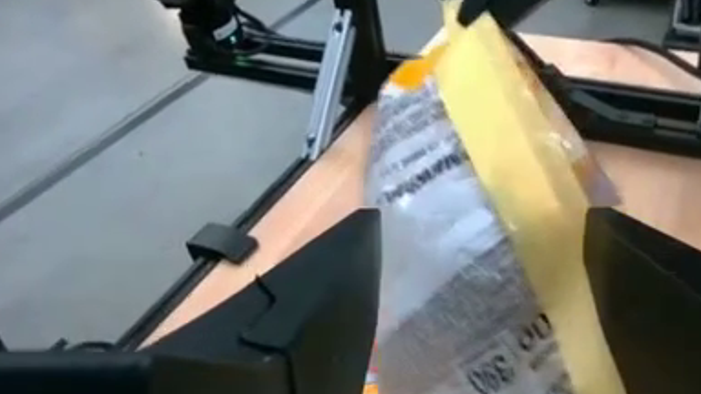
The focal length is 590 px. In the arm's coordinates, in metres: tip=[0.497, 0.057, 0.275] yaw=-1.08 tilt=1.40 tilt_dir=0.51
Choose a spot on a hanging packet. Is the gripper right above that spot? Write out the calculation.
Hanging packet: at (477, 217)
Going straight down, the gripper lands at: (481, 242)
Error right in the picture ≈ 0.000 m
Error up in the picture ≈ 0.004 m
Picture right, in the arm's axes = (cos(yaw), sin(yaw)) = (cos(-1.08), sin(-1.08)) = (0.471, -0.882)
Picture up, in the arm's axes = (-sin(yaw), cos(yaw)) = (0.882, 0.471)
Move = error right · picture right + error up · picture up = 0.000 · (0.471, -0.882) + 0.004 · (0.882, 0.471) = (0.004, 0.002) m
Target = tip + move = (0.497, 0.057) + (0.004, 0.002) = (0.501, 0.059) m
Distance to move = √(0.004² + 0.002²) = 0.004 m
Lined up (within 0.02 m)? 0.004 < 0.02, so yes
